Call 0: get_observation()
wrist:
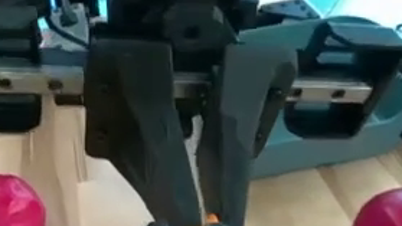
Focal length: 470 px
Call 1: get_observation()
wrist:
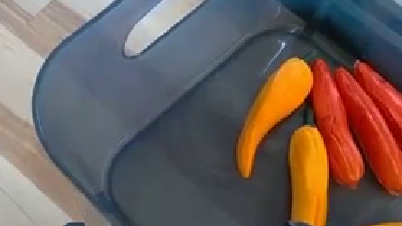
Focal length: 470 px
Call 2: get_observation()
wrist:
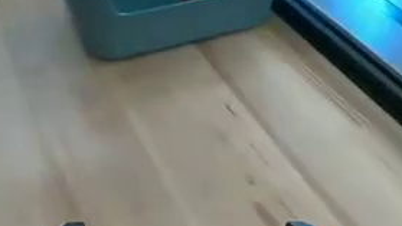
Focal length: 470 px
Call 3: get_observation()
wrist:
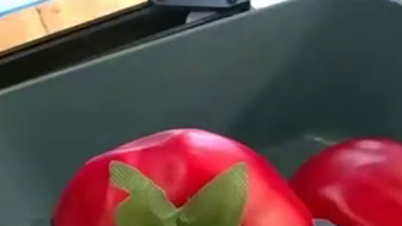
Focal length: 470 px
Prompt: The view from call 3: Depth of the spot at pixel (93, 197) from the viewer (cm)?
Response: 9.1cm.

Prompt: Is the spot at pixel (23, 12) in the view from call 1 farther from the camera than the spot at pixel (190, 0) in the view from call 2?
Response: No.

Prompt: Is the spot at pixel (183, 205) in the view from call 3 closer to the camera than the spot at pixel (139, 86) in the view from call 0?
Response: Yes.

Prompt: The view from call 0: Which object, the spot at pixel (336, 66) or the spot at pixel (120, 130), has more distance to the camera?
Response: The spot at pixel (336, 66).

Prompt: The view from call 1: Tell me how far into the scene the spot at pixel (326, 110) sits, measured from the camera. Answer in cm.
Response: 20.2cm.

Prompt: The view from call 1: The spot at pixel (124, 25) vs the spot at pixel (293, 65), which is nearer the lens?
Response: The spot at pixel (124, 25).

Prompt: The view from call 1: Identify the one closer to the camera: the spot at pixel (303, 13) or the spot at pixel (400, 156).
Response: The spot at pixel (400, 156).

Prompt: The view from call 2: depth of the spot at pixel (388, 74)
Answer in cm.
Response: 39.1cm.

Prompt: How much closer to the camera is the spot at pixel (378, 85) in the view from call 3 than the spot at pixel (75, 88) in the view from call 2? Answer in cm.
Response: 16.0cm.

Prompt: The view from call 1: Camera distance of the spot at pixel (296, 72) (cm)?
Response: 20.7cm.

